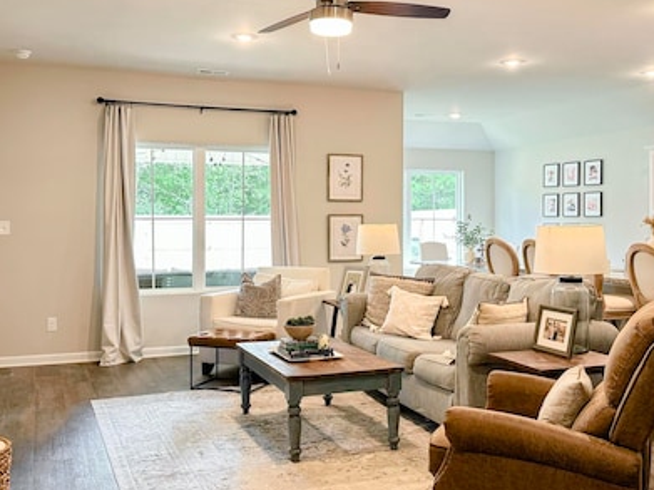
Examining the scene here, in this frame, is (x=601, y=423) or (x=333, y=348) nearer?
(x=601, y=423)

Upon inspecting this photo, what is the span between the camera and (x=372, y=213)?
802cm

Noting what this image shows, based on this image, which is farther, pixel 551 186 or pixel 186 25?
pixel 551 186

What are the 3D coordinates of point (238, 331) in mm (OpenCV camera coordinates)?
(-714, 702, 5887)

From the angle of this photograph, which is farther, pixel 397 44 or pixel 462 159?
pixel 462 159

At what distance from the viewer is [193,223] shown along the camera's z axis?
735 centimetres

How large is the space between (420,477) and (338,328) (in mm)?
3348

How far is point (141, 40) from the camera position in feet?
19.1

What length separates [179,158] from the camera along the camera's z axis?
23.9 ft

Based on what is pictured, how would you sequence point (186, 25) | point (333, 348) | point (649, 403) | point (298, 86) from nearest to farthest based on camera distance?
point (649, 403) < point (333, 348) < point (186, 25) < point (298, 86)

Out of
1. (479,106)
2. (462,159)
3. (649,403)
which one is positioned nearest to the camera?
(649,403)

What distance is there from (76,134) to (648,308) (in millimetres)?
5622

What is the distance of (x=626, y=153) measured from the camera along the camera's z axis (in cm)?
899

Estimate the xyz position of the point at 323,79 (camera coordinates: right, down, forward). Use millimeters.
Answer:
(-33, -1663, 7423)

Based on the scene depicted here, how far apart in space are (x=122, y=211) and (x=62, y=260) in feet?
2.35

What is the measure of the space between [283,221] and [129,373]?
218 cm

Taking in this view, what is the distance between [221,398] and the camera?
5.33 metres

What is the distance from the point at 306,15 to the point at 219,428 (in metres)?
2.52

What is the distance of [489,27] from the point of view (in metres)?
5.45

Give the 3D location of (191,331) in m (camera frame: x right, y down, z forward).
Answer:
(-1.35, 0.87, 7.28)

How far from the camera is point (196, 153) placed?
7319mm

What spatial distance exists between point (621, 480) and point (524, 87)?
6.03 m

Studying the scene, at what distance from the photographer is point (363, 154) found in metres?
7.93
